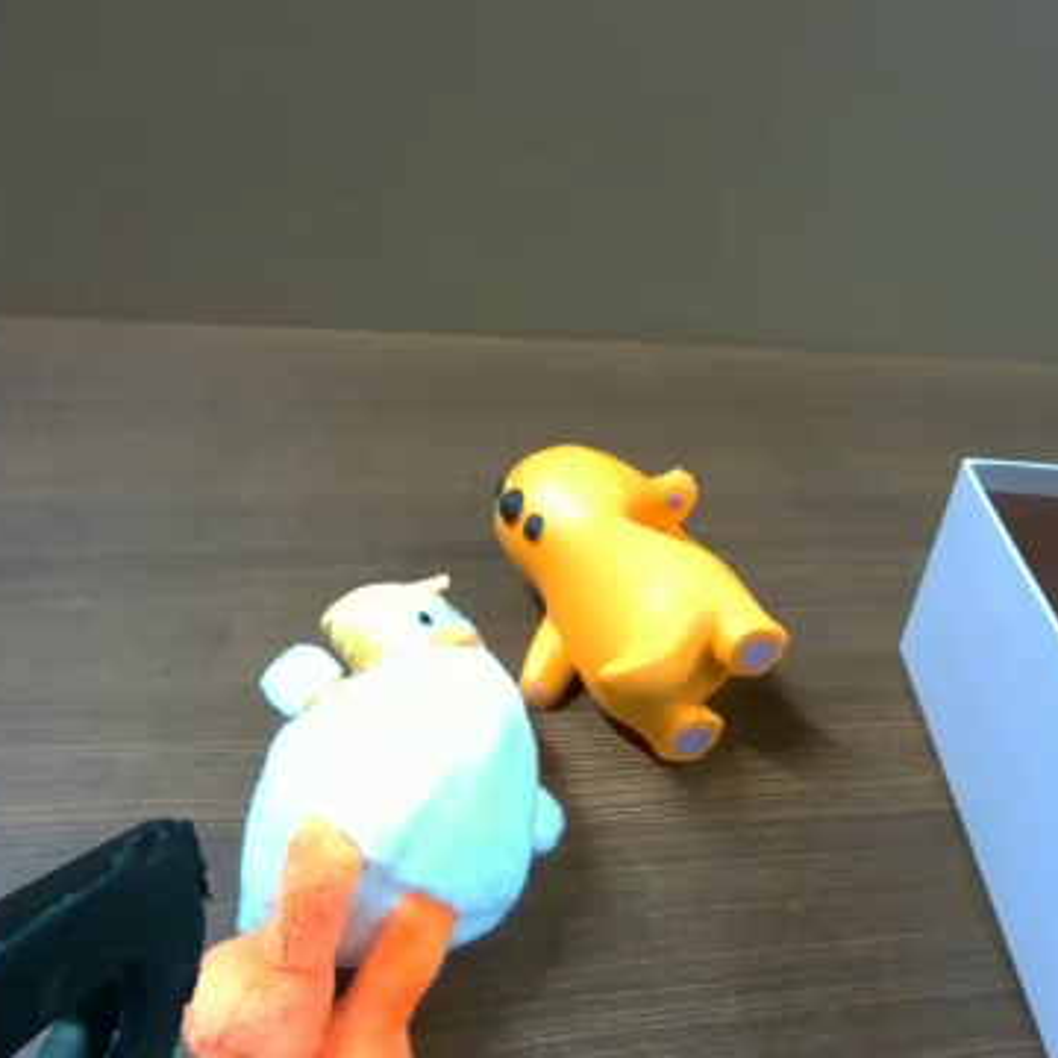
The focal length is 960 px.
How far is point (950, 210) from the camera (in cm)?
60.6
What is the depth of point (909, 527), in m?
0.48
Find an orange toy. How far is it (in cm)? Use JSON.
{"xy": [653, 627], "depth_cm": 30.6}
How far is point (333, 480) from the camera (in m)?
0.45
